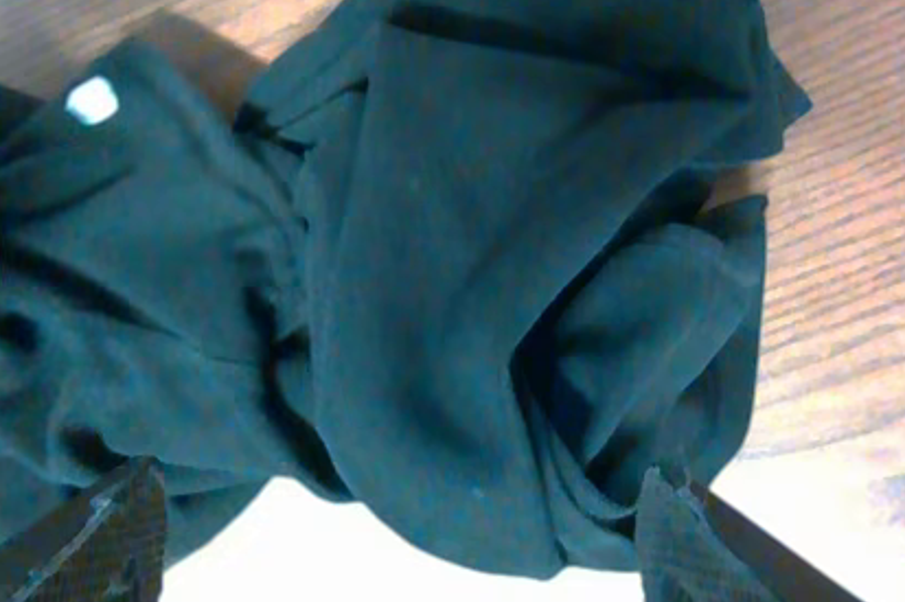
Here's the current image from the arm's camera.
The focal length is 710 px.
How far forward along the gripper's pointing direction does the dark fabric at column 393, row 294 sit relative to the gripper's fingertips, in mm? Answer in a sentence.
Ignoring sideways offset, the dark fabric at column 393, row 294 is ahead of the fingertips along the tool axis by 126 mm.
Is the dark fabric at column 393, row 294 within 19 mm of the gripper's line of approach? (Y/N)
N
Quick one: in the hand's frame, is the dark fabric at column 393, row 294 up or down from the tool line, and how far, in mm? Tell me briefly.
It's 32 mm down in the gripper's frame.
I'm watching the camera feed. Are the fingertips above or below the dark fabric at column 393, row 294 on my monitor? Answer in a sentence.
The fingertips appear below the dark fabric at column 393, row 294 in the photo.
